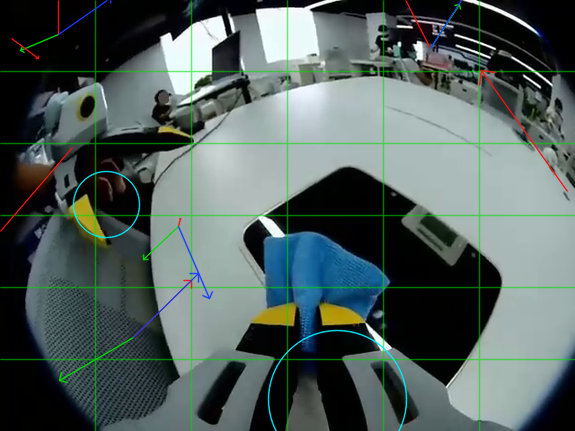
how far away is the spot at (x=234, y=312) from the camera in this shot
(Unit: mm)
About 138 mm.

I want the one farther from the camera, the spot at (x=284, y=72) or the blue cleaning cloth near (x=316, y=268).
The spot at (x=284, y=72).

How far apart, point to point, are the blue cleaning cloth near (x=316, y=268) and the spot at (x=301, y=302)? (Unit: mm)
About 26 mm.

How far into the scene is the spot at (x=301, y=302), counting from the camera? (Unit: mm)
About 101 mm.

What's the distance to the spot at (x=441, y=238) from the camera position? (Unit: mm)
About 140 mm.

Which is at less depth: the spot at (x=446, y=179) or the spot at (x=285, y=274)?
The spot at (x=285, y=274).

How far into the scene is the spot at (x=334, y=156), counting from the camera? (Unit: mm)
About 258 mm.

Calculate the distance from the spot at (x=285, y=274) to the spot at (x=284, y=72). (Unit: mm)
About 5391 mm.

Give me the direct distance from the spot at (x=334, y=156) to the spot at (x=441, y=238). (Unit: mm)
About 179 mm.

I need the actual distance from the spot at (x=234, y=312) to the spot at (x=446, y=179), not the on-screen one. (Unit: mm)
About 290 mm.

